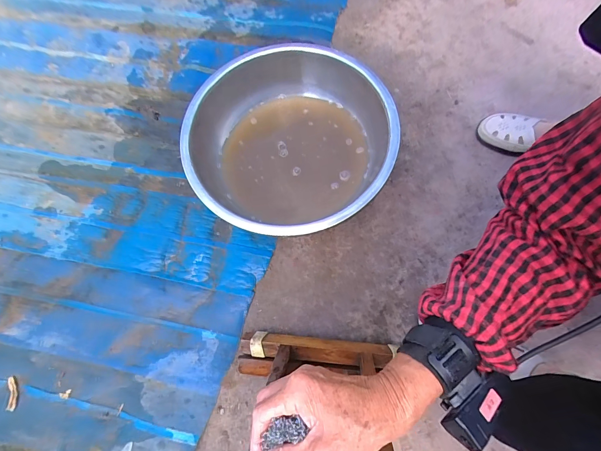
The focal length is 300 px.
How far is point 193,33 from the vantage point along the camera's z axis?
76.0 centimetres

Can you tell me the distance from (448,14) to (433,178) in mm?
468

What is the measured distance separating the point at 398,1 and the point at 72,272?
1019mm

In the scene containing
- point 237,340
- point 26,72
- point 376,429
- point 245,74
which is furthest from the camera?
point 26,72

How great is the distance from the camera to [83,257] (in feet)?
2.016

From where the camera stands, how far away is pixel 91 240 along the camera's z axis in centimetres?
62.5

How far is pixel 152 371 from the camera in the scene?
54.0cm

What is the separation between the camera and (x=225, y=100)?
2.049 feet

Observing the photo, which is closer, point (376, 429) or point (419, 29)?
point (376, 429)

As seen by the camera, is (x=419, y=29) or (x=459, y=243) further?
(x=419, y=29)

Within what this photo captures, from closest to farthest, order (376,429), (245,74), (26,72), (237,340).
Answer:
(376,429) < (237,340) < (245,74) < (26,72)

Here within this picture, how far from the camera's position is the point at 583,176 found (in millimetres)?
236

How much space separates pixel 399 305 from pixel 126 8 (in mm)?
965

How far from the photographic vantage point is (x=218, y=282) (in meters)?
0.590

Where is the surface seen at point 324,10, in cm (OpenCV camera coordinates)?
(6.6, -58.9, 81.5)

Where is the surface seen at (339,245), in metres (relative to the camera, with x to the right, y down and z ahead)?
(0.078, 0.040, 0.595)

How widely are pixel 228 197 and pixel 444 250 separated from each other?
437 millimetres

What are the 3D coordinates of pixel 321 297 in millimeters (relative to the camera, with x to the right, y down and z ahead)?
(40, 138, 568)

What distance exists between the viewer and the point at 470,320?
9.95 inches

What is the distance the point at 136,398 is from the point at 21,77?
790mm

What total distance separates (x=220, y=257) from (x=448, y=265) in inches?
17.39

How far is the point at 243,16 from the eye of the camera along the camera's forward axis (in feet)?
2.533

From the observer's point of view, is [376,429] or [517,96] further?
[517,96]
